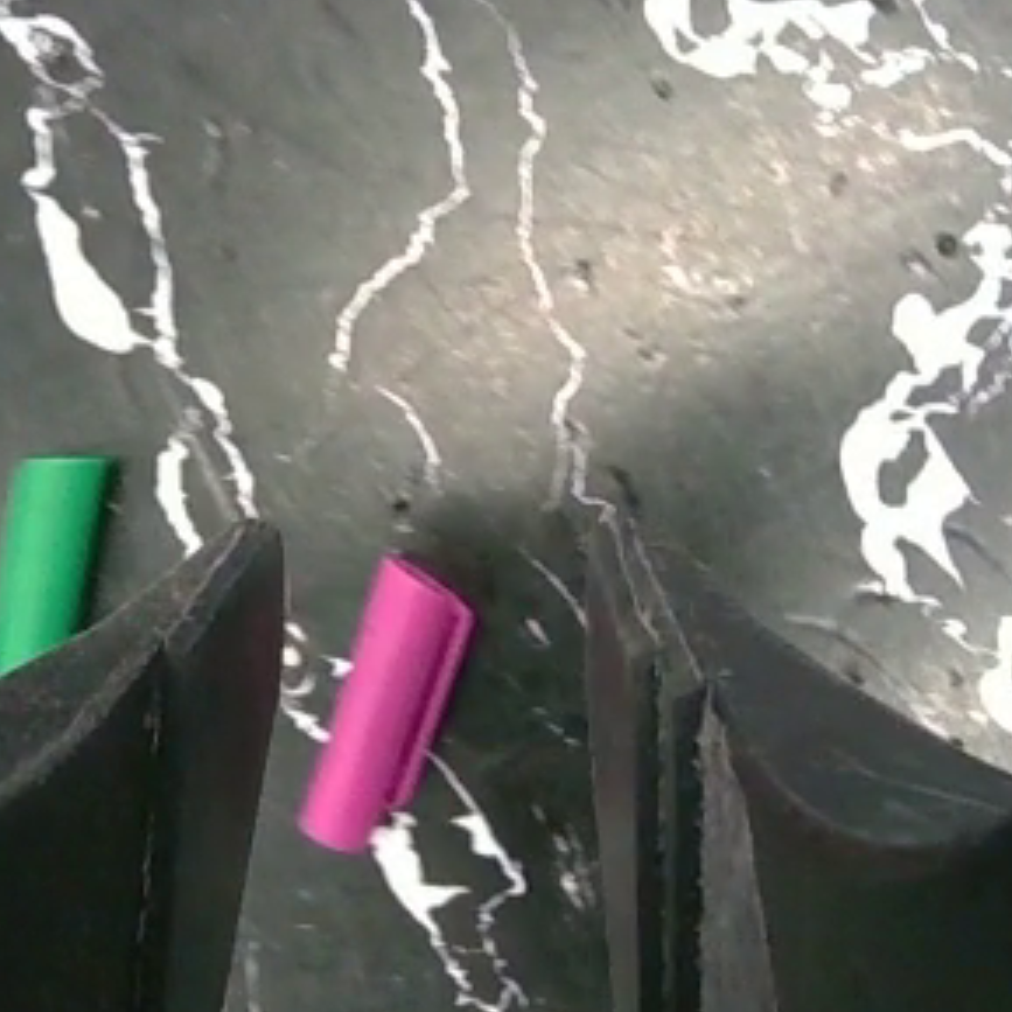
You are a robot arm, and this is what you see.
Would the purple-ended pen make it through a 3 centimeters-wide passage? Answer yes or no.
yes
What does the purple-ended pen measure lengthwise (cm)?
about 4.1 centimeters
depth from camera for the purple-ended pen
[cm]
about 19.5 centimeters
